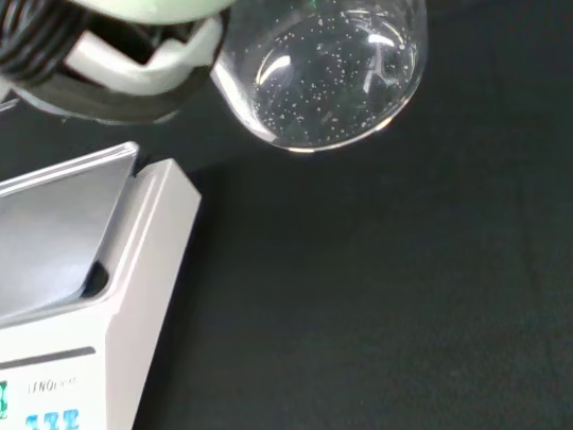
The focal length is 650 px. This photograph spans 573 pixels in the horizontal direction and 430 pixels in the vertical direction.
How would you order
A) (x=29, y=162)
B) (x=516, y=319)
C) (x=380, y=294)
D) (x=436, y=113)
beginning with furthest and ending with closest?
(x=29, y=162)
(x=436, y=113)
(x=380, y=294)
(x=516, y=319)

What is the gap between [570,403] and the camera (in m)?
0.326

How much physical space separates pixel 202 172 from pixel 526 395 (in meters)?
0.363

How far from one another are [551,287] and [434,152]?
0.151m

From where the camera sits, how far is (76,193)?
1.696 feet

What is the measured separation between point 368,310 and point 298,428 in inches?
3.40

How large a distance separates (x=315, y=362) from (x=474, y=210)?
14.6 centimetres

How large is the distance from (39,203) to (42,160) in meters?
0.256

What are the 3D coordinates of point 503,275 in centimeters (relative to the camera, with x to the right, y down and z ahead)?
(12.9, 3.6, 39.1)

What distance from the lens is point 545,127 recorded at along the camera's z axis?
45.7 cm

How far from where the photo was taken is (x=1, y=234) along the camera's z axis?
1.724 feet

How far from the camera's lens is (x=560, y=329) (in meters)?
0.353

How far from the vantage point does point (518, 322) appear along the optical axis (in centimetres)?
36.7

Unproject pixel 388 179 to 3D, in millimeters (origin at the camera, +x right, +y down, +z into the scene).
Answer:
(77, -26, 489)

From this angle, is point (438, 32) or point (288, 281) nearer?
point (288, 281)

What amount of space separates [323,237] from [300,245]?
18 millimetres

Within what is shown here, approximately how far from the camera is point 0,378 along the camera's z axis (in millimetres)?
436

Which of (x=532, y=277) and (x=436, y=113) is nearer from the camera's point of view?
(x=532, y=277)

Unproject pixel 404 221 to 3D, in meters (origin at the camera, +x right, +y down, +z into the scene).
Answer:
(0.082, 0.005, 0.454)

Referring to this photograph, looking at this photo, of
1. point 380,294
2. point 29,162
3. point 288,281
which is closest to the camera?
point 380,294

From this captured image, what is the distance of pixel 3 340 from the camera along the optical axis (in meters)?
0.448

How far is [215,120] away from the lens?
0.660 metres

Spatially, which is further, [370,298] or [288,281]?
[288,281]
